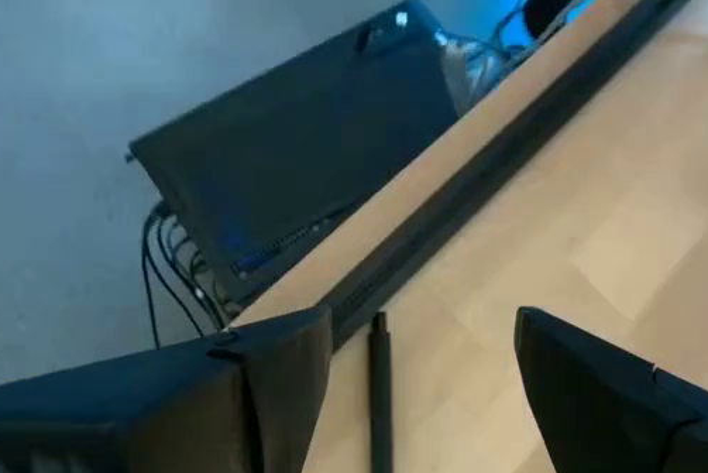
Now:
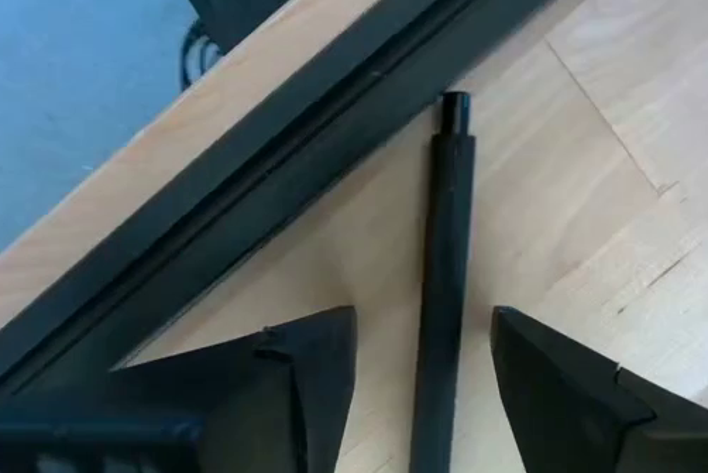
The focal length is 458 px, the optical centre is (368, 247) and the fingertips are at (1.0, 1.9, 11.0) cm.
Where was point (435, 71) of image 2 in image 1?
[369, 305]
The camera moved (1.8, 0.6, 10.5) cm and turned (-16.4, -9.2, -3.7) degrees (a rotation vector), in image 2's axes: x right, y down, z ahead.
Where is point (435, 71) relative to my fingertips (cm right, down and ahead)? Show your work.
Match in image 1: (369, 305)
Lens distortion: small
Corrected for the turn = (369, 305) rotated by (16.4, 9.2, 3.7) degrees = (444, 175)
Parallax in y = 175 - 71 = 104 px
Pixels from centre = 175 - 247 = -72 px
Depth = (focal length · move down - pixels from centre · move ahead) / parallax = (458 · 0.6 - (-72) · 10.5) / 104 = (274.8 - (-756)) / 104 = 1030.8 / 104 = 9.9 cm
Right of the camera = (x - centre x) · depth / focal length = (435 - 368) · 9.9 / 458 = 1.4 cm
Down from the camera = (y - centre y) · depth / focal length = (71 - 247) · 9.9 / 458 = -3.8 cm
Offset = (right, down, depth) - fingertips = (1.4, -3.8, 9.9) - (1.0, 1.9, 11.0) = (0.4, -5.7, -1.1) cm
Between the fingers? no
